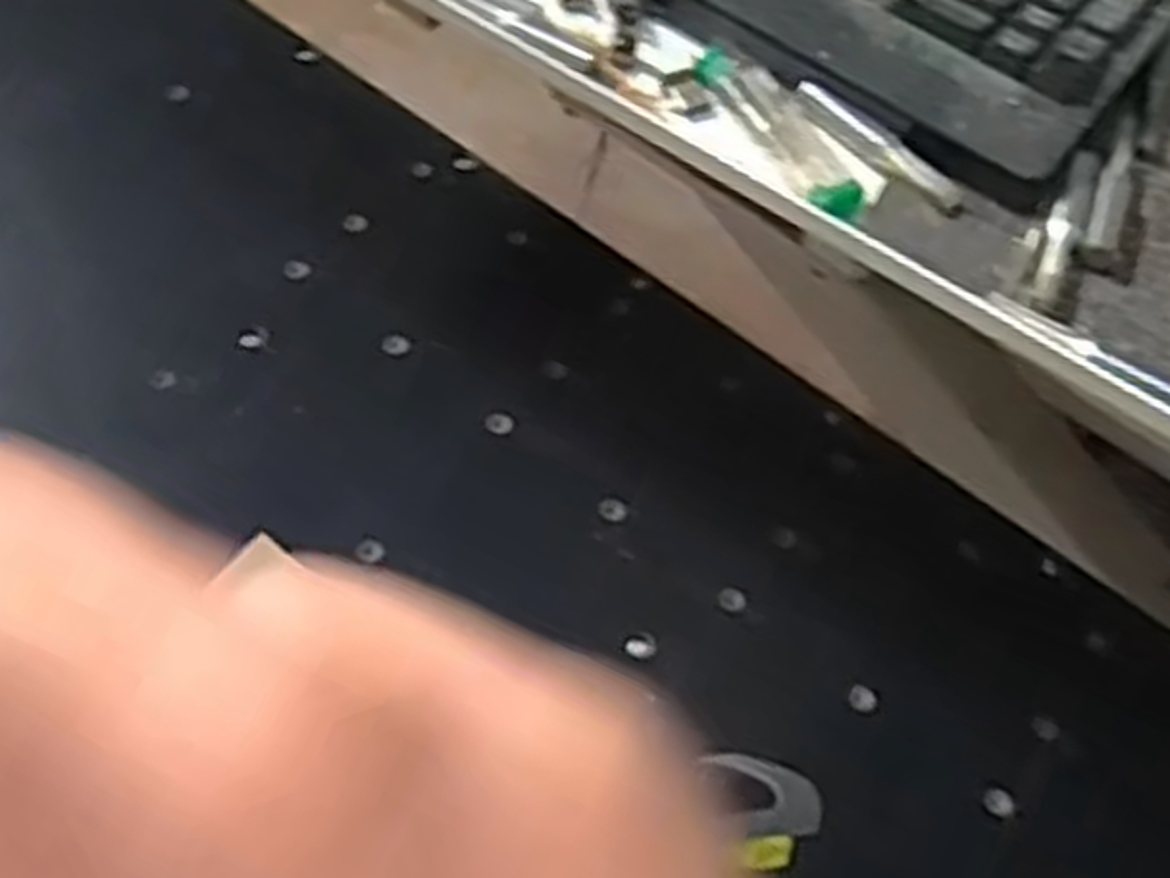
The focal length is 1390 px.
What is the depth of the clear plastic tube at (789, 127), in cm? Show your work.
Endpoints: (707, 49), (859, 218)
True size: about 8.4 cm
Size in pixels = sqrt((859 - 707)^2 + (218 - 49)^2) = 227 px
Depth = focal length * true size / size in pixels = 1390 * 8.4 / 227 = 51.4 cm
